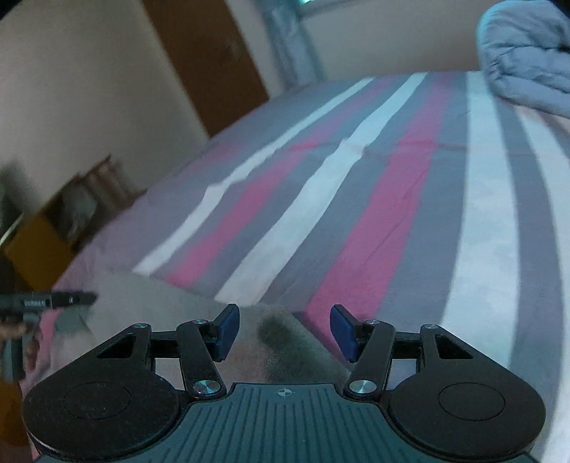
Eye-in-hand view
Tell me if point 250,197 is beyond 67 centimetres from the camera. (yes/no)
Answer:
No.
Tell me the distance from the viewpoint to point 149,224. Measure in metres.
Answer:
0.438 metres.
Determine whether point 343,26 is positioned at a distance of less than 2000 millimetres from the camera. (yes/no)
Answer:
Yes.
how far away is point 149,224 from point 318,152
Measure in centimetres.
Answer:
31.9 centimetres.
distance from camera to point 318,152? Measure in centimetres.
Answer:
39.4 centimetres.
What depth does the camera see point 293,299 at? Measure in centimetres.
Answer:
20.6 centimetres.
